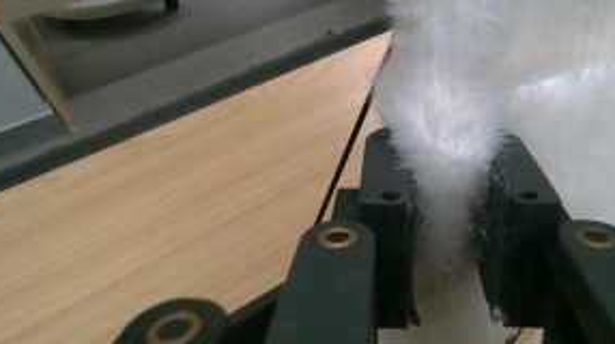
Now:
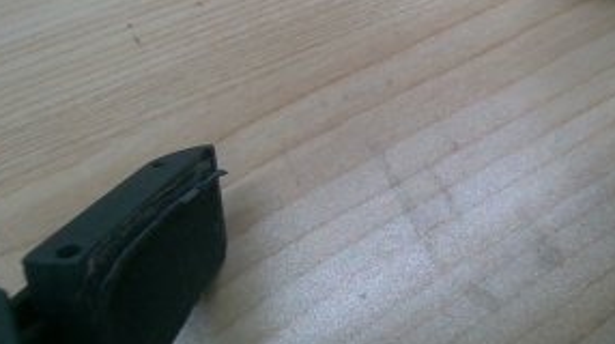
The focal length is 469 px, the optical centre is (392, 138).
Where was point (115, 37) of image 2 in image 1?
out of view
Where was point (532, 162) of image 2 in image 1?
out of view
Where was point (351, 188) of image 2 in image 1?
out of view
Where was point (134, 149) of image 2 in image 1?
out of view
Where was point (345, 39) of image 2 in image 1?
out of view
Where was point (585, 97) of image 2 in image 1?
out of view
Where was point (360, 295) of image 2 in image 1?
out of view
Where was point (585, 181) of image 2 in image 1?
out of view
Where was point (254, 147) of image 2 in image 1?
out of view
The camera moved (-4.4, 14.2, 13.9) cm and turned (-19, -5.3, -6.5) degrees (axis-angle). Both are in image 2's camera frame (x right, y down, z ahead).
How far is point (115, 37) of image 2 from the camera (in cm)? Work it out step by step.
Match in image 1: out of view, so can't triangulate
Depth ~ 12.6 cm
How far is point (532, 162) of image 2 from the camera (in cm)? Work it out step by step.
Match in image 1: out of view, so can't triangulate
Depth ~ 10.7 cm
